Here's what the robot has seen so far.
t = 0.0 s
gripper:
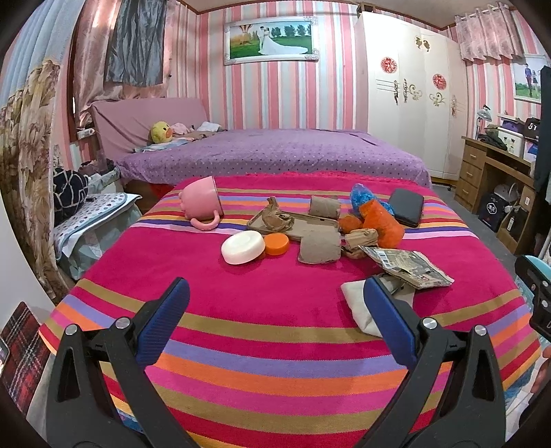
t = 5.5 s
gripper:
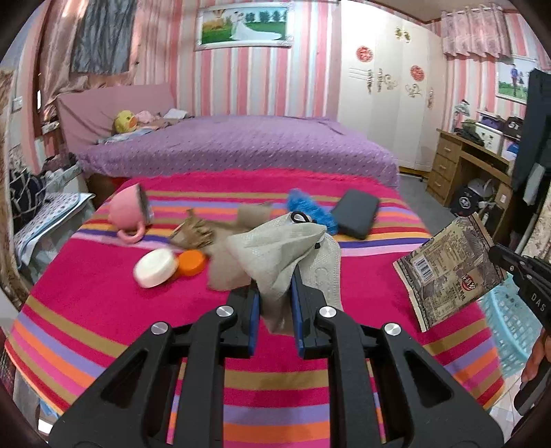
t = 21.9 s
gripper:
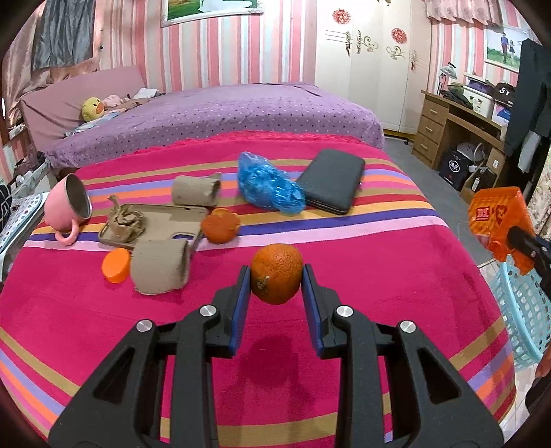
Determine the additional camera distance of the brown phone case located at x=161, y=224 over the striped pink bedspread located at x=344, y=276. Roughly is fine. about 5 centimetres
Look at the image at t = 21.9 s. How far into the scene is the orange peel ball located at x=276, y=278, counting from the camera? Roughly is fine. about 11 centimetres
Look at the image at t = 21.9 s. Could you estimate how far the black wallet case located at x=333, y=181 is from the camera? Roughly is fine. about 28 centimetres
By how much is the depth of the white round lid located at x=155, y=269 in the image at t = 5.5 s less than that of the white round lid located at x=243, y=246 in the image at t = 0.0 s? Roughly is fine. 5 centimetres
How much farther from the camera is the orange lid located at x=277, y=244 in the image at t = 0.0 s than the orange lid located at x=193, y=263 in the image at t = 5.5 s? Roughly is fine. 4 centimetres
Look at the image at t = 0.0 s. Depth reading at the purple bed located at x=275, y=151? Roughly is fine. about 112 centimetres
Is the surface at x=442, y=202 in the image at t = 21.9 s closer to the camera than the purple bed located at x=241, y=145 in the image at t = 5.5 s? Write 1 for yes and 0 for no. 0
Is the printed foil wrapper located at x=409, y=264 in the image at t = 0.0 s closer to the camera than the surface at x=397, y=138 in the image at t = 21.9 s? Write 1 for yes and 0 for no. 1
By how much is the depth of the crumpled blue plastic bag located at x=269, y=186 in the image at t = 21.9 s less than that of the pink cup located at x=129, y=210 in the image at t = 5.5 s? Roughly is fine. 6 centimetres
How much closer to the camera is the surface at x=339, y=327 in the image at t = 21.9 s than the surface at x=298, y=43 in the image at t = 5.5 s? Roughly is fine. 205 centimetres
